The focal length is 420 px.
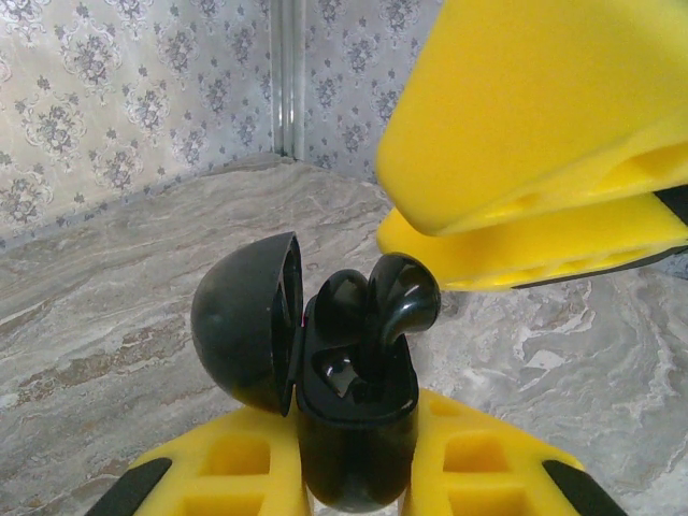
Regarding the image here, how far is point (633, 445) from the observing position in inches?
11.47

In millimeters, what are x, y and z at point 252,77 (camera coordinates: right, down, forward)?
(-145, -290, 677)

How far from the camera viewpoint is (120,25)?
475mm

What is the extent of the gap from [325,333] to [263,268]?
17 mm

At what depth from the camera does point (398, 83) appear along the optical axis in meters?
0.628

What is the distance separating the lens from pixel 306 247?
472mm

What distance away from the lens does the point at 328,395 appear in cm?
6.8

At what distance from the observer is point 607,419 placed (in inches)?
12.12

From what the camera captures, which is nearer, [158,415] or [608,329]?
[158,415]

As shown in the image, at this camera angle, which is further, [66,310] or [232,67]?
[232,67]

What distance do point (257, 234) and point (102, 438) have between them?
267 millimetres

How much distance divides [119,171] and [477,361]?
18.75 inches

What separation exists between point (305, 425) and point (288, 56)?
0.727m

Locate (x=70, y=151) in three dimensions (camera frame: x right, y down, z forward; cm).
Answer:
(-30.6, -12.1, 47.1)

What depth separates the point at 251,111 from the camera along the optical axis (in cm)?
69.9

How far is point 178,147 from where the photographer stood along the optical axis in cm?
59.8

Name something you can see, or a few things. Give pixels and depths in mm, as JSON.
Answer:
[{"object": "black charging case", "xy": [356, 429], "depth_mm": 63}]

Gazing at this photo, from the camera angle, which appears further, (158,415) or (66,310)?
(66,310)
